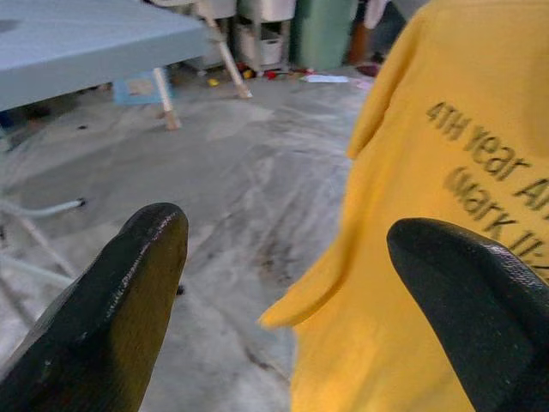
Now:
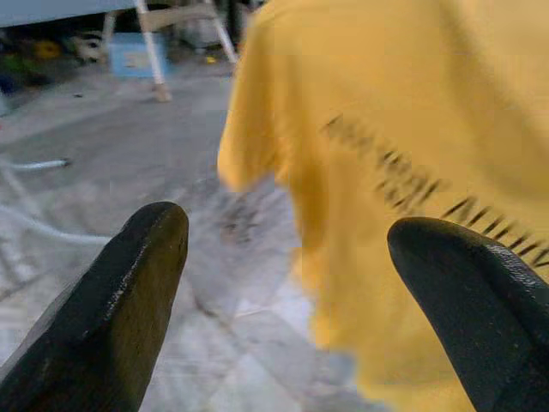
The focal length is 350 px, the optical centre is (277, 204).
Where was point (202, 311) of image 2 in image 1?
[255, 363]
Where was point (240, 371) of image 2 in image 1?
out of view
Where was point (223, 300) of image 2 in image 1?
[276, 349]
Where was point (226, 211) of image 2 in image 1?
[260, 248]
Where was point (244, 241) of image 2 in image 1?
[284, 279]
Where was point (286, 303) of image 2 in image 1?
hidden
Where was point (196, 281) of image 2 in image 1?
[244, 328]
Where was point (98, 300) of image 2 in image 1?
on the gripper
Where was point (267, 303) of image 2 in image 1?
hidden
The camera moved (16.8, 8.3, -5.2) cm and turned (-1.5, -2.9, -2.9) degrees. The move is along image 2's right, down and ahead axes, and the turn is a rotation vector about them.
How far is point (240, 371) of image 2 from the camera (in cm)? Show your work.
Same point in image 1: out of view, so can't triangulate
Depth ≈ 80.8 cm
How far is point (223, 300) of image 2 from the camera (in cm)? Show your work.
Same point in image 1: (276, 349)
Lens distortion: small
Corrected for the turn = (276, 349) rotated by (1.5, 2.9, 2.9) degrees = (287, 339)
Disparity in x = 287 - 223 = 64 px
Pixels from centre = 287 - 277 = 10 px
Depth = (focal length × move right - pixels from centre × move ahead) / disparity = (350 × 16.8 - 10 × (-5.2)) / 64 = (5880 - (-52)) / 64 = 5932 / 64 = 92.7 cm
